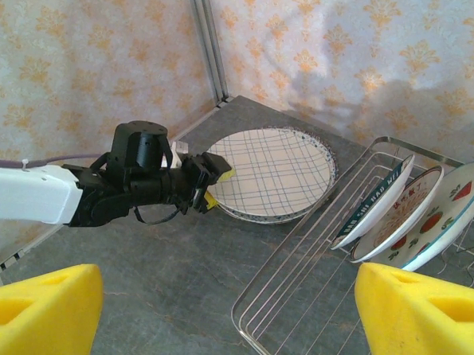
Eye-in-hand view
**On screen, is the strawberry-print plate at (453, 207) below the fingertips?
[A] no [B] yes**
A

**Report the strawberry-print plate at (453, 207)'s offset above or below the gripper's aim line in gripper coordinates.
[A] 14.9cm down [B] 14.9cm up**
A

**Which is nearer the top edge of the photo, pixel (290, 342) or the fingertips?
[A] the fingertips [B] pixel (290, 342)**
A

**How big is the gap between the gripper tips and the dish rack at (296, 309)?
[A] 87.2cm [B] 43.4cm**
B

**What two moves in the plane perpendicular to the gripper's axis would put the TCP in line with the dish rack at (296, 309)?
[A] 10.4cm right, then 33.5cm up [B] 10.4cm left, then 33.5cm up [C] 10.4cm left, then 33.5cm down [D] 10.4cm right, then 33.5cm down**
D

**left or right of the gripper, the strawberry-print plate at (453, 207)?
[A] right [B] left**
A

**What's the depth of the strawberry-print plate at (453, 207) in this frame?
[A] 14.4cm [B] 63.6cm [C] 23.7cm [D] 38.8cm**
D

